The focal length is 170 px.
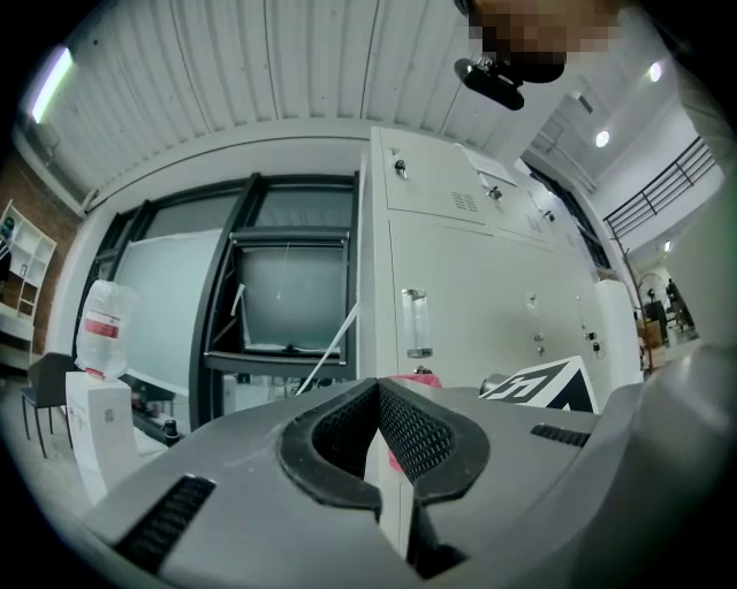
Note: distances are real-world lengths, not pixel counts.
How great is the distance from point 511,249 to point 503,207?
0.162 meters

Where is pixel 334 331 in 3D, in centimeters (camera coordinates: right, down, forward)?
(-26.5, 26.5, 116.8)

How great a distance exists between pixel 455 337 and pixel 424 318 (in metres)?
0.062

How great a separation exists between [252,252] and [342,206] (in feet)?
2.755

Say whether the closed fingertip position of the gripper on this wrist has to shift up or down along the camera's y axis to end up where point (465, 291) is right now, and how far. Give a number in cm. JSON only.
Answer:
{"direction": "up", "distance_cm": 5.7}

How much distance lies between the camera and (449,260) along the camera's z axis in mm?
310

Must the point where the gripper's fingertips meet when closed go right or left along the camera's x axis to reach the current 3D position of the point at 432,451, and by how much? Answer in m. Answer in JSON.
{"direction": "right", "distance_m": 0.018}

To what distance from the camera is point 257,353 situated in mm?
1096

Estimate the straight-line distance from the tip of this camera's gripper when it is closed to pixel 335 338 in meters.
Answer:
0.565

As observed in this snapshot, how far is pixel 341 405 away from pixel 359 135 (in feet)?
5.487

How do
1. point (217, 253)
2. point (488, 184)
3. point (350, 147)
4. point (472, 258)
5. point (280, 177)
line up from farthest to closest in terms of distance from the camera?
point (280, 177), point (350, 147), point (217, 253), point (488, 184), point (472, 258)

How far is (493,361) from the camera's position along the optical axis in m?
0.255

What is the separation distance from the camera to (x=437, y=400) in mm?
76

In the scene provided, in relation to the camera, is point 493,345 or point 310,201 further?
point 310,201

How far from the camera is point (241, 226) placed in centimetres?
110.5

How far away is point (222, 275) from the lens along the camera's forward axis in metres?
0.915

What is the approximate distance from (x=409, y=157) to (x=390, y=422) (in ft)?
1.918

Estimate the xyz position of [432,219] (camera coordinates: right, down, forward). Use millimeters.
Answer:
(125, -158, 340)

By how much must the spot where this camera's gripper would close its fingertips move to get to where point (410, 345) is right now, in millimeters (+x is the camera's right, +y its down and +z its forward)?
(47, 23, 137)

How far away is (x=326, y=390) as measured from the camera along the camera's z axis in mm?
90

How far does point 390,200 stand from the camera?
34.2cm

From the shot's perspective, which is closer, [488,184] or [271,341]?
[488,184]

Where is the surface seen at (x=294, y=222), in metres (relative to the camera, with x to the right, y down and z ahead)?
(-0.666, -0.603, 1.341)

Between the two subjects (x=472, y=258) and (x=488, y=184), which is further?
(x=488, y=184)

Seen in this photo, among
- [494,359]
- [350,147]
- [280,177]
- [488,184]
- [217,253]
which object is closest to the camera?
[494,359]

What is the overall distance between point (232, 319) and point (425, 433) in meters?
1.394

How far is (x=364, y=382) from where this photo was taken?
0.100m
